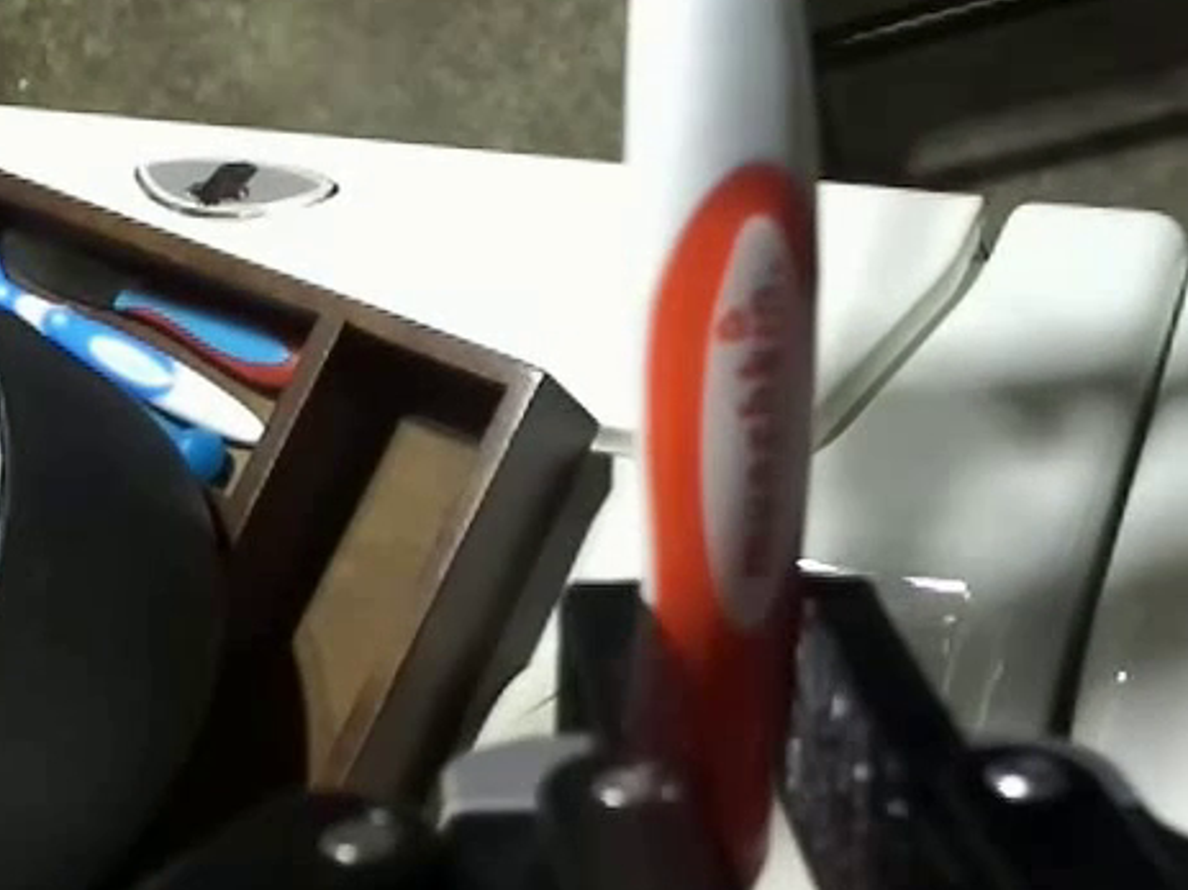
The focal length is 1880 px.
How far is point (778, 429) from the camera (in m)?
0.154
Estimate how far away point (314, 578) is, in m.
0.582
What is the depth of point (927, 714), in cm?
14.1
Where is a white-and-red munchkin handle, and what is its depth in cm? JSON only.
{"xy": [722, 119], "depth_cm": 15.0}
